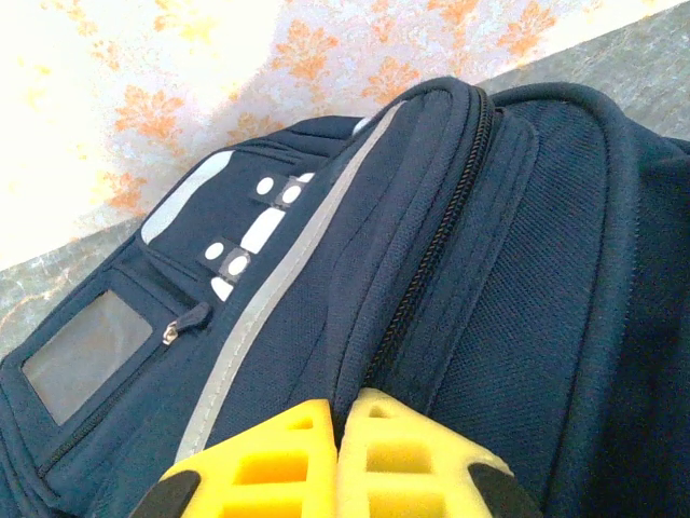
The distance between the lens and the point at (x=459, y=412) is 9.2 cm.
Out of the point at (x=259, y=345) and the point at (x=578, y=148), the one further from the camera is the point at (x=259, y=345).
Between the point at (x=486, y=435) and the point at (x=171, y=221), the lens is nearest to the point at (x=486, y=435).
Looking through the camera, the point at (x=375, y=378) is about 9.3 cm away.
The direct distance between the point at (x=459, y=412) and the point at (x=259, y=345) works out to 7.0 cm.
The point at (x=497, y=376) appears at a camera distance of 9.2 cm.
